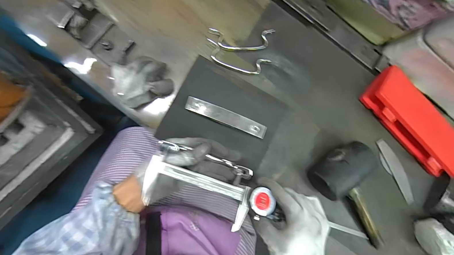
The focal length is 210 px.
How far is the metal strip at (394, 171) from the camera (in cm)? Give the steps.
Edges: (375, 141), (414, 200)
Real size ≈ 15.8 cm
Apparent size = √((414 - 375)² + (200 - 141)²) = 71 px
Distance from the camera = focal length · real size / apparent size = 210 · 15.8 / 71 = 46.7 cm
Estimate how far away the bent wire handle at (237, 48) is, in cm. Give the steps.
Edges: (206, 39), (267, 40)
Real size ≈ 12.1 cm
Apparent size = √((267 - 206)² + (40 - 39)²) = 61 px
Distance from the camera = focal length · real size / apparent size = 210 · 12.1 / 61 = 41.7 cm
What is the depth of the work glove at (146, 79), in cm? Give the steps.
Edges: (112, 90), (167, 69)
Real size ≈ 10.1 cm
Apparent size = √((167 - 112)² + (90 - 69)²) = 59 px
Distance from the camera = focal length · real size / apparent size = 210 · 10.1 / 59 = 35.9 cm
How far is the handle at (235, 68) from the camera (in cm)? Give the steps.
Edges: (211, 54), (261, 68)
Real size ≈ 10.1 cm
Apparent size = √((261 - 211)² + (68 - 54)²) = 52 px
Distance from the camera = focal length · real size / apparent size = 210 · 10.1 / 52 = 40.8 cm
